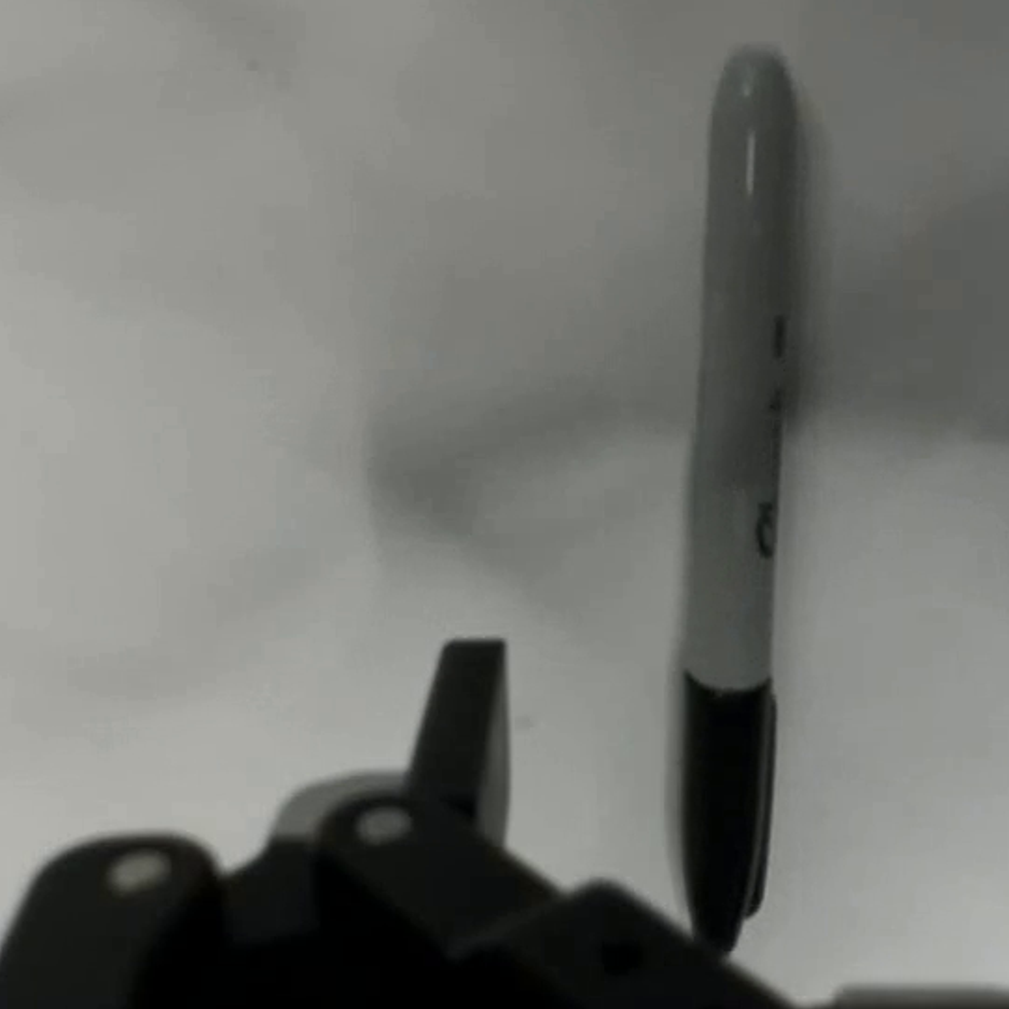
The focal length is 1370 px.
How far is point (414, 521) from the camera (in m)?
0.20
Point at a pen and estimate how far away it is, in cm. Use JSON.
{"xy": [748, 166], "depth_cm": 18.2}
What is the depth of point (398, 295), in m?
0.19
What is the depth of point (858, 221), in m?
0.19
